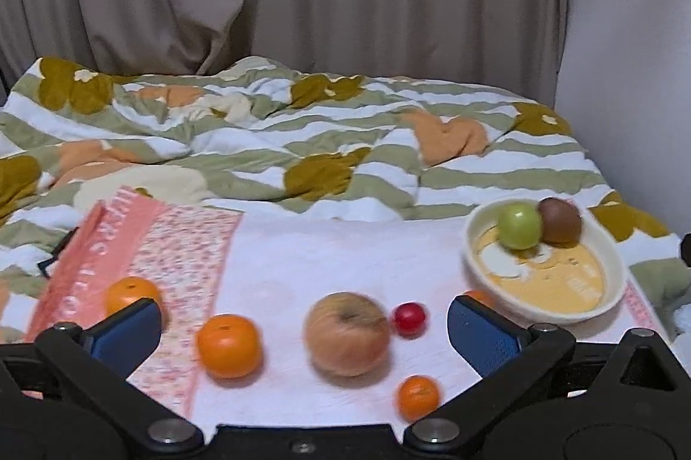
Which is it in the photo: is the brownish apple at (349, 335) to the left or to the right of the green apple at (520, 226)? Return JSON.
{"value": "left"}
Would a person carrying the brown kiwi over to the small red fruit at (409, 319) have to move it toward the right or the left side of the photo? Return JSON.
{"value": "left"}
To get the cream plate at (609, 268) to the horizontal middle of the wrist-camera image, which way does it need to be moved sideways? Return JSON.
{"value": "left"}
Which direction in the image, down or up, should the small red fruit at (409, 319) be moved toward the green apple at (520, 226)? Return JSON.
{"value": "up"}
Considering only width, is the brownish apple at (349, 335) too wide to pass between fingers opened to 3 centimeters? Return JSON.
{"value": true}
